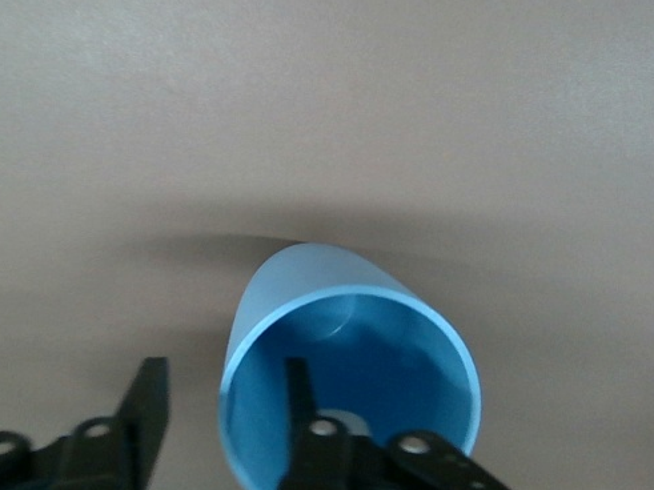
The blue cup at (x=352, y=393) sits 7.3 cm from the gripper's fingertips.
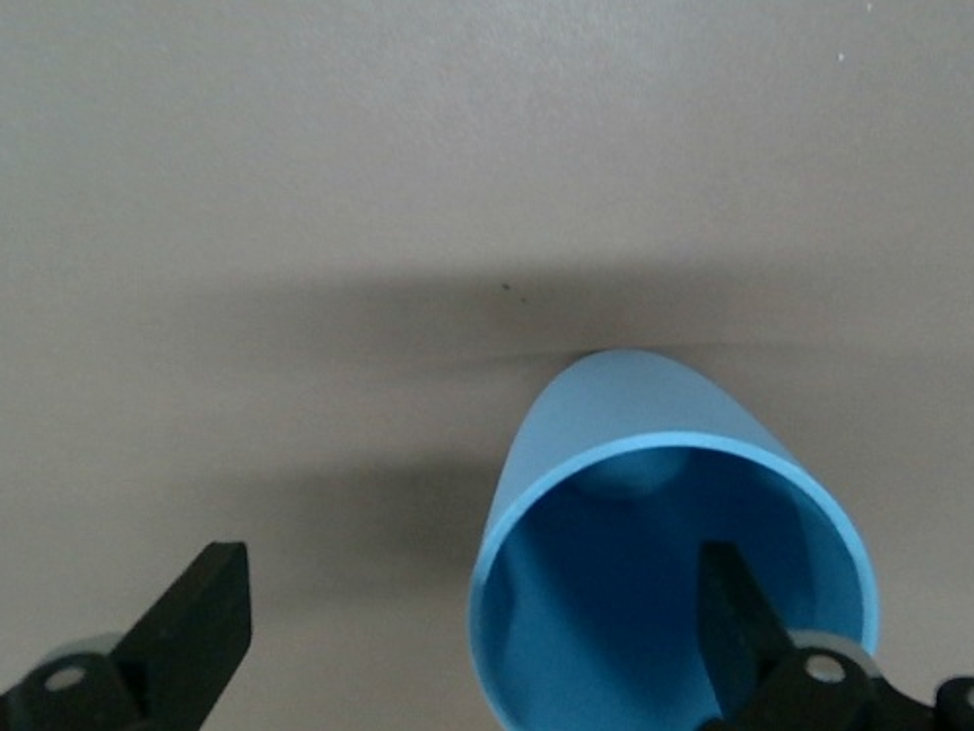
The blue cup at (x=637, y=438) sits 5.2 cm from the gripper's fingertips.
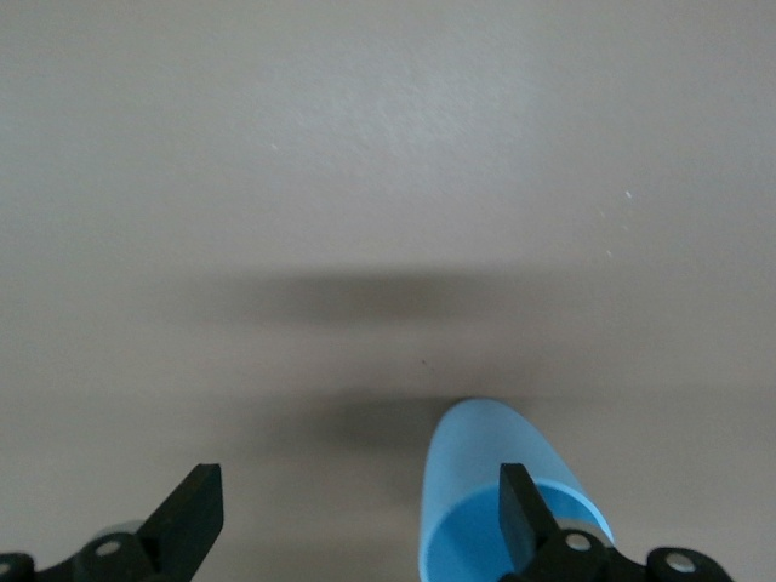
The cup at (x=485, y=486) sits 5.1 cm from the gripper's fingertips.
